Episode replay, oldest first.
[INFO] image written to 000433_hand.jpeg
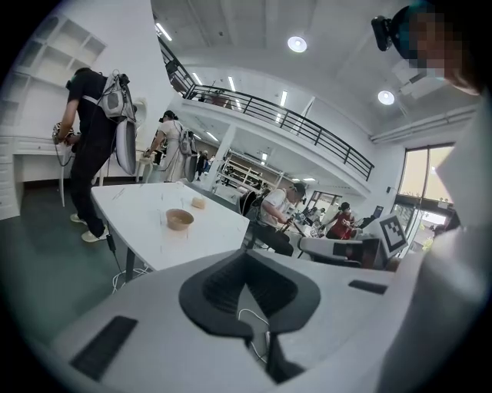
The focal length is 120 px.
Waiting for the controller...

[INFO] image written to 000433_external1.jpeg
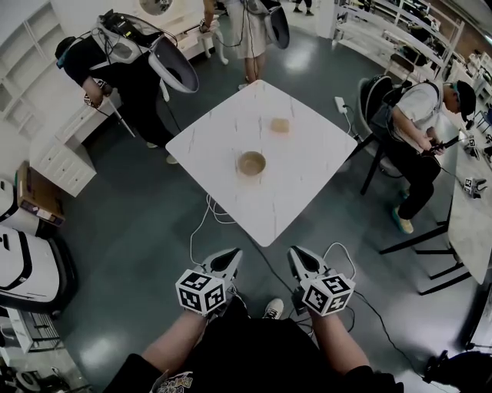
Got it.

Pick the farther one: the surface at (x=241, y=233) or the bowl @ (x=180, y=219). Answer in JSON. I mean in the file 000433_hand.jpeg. {"answer": "surface at (x=241, y=233)"}
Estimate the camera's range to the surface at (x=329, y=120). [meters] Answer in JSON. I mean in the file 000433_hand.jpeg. {"answer_m": 3.19}
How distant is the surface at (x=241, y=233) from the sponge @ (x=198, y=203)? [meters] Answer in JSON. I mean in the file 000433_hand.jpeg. {"answer_m": 0.32}
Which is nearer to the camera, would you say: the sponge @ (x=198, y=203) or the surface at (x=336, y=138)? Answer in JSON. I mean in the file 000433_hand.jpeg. {"answer": "sponge @ (x=198, y=203)"}
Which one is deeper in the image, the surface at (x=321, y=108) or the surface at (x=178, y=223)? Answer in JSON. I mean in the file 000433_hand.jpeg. {"answer": "surface at (x=321, y=108)"}
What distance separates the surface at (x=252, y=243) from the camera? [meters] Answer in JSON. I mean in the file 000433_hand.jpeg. {"answer_m": 1.32}
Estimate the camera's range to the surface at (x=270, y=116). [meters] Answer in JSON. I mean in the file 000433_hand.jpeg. {"answer_m": 3.45}
